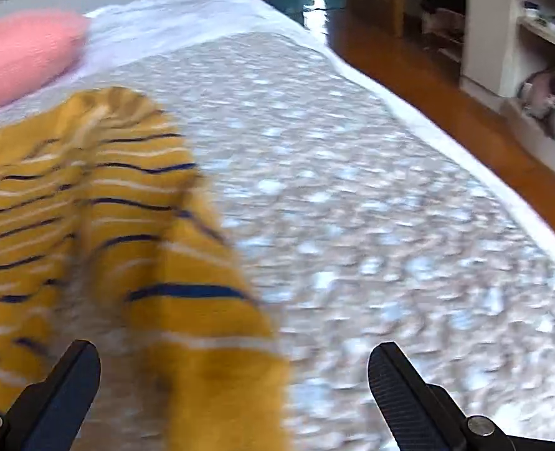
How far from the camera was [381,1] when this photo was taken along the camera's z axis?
2310 millimetres

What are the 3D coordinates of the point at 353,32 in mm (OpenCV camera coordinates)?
(562, -1351, 2426)

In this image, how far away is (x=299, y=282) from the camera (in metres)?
0.213

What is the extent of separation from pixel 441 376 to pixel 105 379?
0.171 m

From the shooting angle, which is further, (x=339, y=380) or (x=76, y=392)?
(x=339, y=380)

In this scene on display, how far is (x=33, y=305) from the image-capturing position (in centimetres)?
20.2

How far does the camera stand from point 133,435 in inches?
5.98

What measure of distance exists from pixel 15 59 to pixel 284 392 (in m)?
0.649

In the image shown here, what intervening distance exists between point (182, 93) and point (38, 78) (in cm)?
33.3

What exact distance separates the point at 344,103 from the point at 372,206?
6.12 inches

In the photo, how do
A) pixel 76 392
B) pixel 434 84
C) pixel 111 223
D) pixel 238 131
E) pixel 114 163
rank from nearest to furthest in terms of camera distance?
1. pixel 76 392
2. pixel 111 223
3. pixel 114 163
4. pixel 238 131
5. pixel 434 84

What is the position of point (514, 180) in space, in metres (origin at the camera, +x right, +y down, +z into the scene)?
(0.813, -0.158, 1.121)

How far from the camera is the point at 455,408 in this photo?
77 mm

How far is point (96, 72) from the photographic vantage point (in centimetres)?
57.2

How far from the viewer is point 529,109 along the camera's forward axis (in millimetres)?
1229

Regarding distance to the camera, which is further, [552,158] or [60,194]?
[552,158]

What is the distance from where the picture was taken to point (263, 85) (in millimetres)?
416

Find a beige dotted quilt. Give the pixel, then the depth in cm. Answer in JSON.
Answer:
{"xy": [397, 246], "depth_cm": 22.8}
